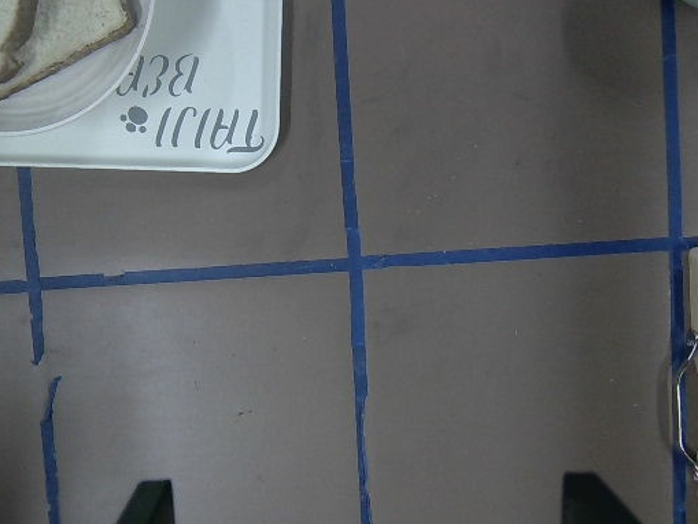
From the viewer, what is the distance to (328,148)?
468 millimetres

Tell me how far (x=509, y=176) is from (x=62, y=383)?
367 mm

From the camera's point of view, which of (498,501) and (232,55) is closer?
(232,55)

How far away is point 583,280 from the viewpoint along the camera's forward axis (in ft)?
1.570

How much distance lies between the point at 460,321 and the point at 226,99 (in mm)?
237

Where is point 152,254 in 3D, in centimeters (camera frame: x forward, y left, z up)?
(46.9, 14.6, 0.6)

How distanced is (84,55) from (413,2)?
0.777 feet

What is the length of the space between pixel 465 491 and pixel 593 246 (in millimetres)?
207

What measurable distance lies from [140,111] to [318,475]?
11.96 inches

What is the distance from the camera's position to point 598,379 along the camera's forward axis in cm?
48.4

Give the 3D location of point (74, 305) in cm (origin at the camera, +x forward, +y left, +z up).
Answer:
(46.9, 20.5, -3.2)

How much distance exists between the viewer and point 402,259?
0.475 metres

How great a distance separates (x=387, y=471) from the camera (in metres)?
0.487

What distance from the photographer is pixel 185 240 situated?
470mm

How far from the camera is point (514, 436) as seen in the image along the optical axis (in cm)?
48.7

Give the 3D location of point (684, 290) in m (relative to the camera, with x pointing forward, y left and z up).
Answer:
(0.481, -0.246, -0.021)

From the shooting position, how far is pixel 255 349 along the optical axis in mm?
477

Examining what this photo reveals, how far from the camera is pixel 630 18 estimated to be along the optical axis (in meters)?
0.464

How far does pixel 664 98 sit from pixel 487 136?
5.07 inches
